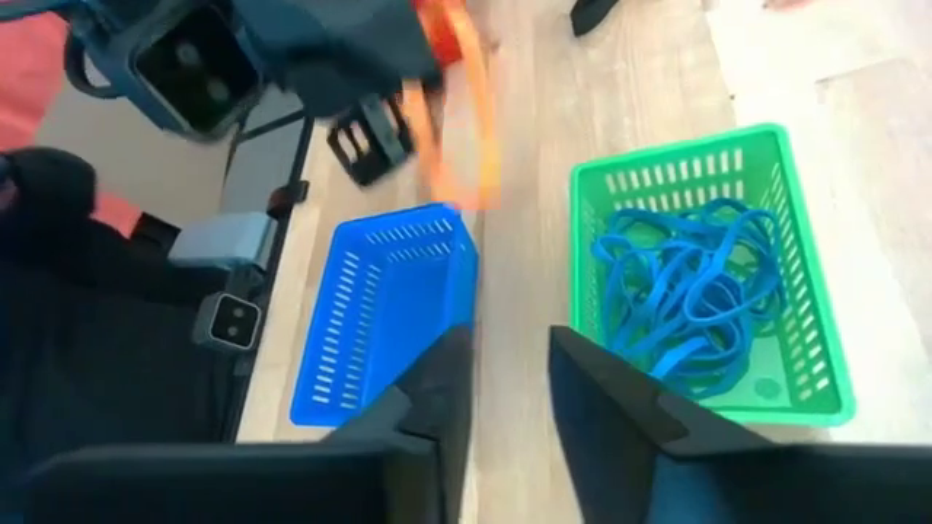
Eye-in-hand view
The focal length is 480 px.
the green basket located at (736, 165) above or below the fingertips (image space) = above
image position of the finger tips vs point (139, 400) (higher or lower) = higher
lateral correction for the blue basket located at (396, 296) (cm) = 6.8 left
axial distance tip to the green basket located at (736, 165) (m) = 0.173
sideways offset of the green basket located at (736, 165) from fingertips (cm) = 14.0 right
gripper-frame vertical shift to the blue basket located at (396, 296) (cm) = 10.4 down
